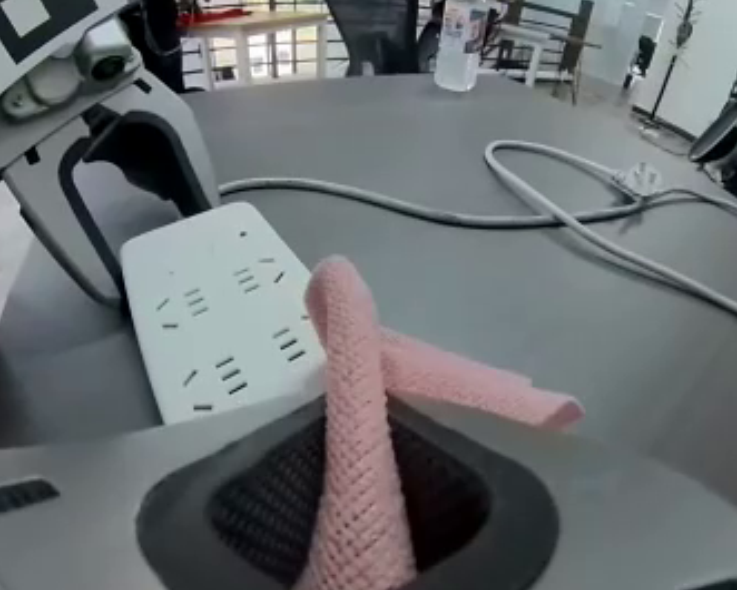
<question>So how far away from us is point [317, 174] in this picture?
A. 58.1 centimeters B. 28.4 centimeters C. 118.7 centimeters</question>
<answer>B. 28.4 centimeters</answer>
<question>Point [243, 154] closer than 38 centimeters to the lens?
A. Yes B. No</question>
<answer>A. Yes</answer>
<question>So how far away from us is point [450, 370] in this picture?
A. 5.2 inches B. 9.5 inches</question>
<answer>A. 5.2 inches</answer>
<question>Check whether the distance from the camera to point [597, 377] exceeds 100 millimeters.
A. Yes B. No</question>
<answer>A. Yes</answer>
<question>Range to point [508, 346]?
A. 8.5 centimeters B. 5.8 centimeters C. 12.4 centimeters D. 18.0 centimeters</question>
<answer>D. 18.0 centimeters</answer>
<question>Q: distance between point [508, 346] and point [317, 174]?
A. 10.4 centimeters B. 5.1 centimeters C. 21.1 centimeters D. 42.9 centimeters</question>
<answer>C. 21.1 centimeters</answer>
